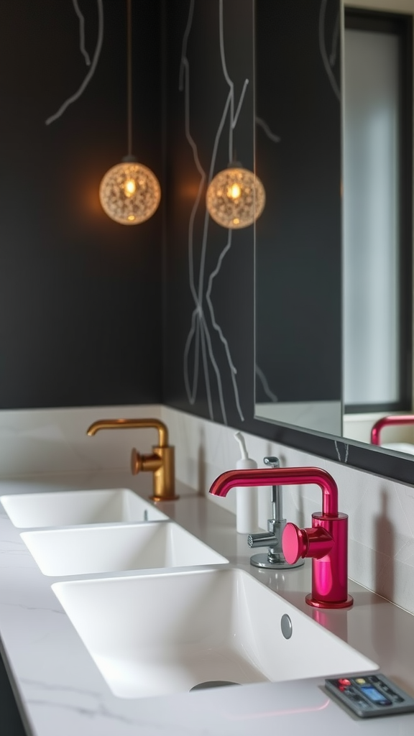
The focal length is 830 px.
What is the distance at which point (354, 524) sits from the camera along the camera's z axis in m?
1.40

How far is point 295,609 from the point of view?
128 centimetres

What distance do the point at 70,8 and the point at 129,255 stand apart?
77 centimetres

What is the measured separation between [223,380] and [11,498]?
642 millimetres

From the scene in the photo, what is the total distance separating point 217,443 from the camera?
7.11 ft

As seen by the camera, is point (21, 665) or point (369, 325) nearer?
point (21, 665)

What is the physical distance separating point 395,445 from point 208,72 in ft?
4.51

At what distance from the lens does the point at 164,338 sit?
2709 mm

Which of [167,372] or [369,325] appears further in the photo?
[167,372]

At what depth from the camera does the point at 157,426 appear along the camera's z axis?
2.28 meters

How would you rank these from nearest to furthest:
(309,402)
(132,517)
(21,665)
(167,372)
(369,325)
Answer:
(21,665) < (369,325) < (309,402) < (132,517) < (167,372)

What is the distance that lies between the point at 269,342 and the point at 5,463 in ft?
3.43

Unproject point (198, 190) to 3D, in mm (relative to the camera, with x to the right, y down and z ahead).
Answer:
(-26, -508, 2373)

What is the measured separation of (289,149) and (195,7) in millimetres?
828

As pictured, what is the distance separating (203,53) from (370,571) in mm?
1556

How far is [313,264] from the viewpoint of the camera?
5.47 ft

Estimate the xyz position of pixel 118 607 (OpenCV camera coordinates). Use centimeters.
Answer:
(-15, 41, 141)

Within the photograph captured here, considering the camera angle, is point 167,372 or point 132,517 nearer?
point 132,517

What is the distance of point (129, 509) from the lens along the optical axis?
2299 millimetres

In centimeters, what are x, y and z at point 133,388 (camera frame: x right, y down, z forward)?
(-24, 7, 268)

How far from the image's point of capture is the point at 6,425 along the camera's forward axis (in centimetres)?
253

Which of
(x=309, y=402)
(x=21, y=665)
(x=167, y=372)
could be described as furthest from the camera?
(x=167, y=372)

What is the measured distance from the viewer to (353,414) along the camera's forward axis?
1460 mm
